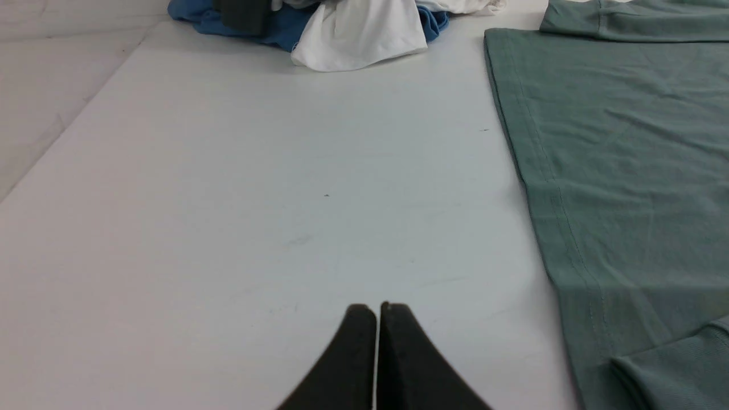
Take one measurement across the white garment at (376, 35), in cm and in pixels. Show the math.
Physical size: about 12.9 cm
Edges: (301, 35), (424, 35)
Size in pixels = 424 - 301 = 123 px
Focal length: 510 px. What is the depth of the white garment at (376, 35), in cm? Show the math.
Distance = focal length * physical size / size in pixels = 510 * 12.9 / 123 = 53.5 cm
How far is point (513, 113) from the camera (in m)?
0.433
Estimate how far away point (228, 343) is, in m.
0.282
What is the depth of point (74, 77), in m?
0.627
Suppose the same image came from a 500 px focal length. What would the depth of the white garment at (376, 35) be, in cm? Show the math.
Distance = focal length * physical size / size in pixels = 500 * 12.9 / 123 = 52.4 cm
